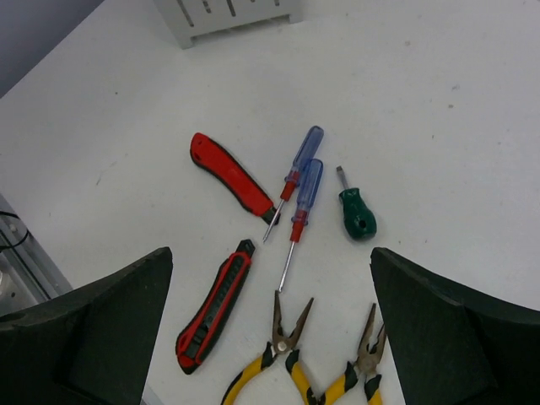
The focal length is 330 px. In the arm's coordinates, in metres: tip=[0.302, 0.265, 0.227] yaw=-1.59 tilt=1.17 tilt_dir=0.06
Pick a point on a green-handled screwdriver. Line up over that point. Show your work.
Green-handled screwdriver: at (359, 218)
Going straight down, the gripper lands at: (310, 291)
Error right in the picture ≈ 0.058 m
Error up in the picture ≈ 0.072 m
Picture right, in the arm's axes = (cos(yaw), sin(yaw)) = (cos(-1.59), sin(-1.59)) = (-0.019, -1.000)
Picture up, in the arm's axes = (-sin(yaw), cos(yaw)) = (1.000, -0.019)
Move = error right × picture right + error up × picture up = 0.058 × (-0.019, -1.000) + 0.072 × (1.000, -0.019) = (0.071, -0.059) m
New position = tip + move = (0.302, 0.265) + (0.071, -0.059) = (0.373, 0.206) m
Length of the move = √(0.071² + (-0.059)²) = 0.092 m
Already lined up (within 0.02 m)? 0.092 ≥ 0.02, so no
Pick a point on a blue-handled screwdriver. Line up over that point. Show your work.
Blue-handled screwdriver: at (312, 173)
Going straight down, the gripper lands at: (310, 291)
Error right in the picture ≈ 0.009 m
Error up in the picture ≈ 0.135 m
Picture right, in the arm's axes = (cos(yaw), sin(yaw)) = (cos(-1.59), sin(-1.59)) = (-0.019, -1.000)
Picture up, in the arm's axes = (-sin(yaw), cos(yaw)) = (1.000, -0.019)
Move = error right × picture right + error up × picture up = 0.009 × (-0.019, -1.000) + 0.135 × (1.000, -0.019) = (0.135, -0.012) m
New position = tip + move = (0.302, 0.265) + (0.135, -0.012) = (0.437, 0.253) m
Length of the move = √(0.135² + (-0.012)²) = 0.136 m
Already lined up (within 0.02 m)? 0.136 ≥ 0.02, so no
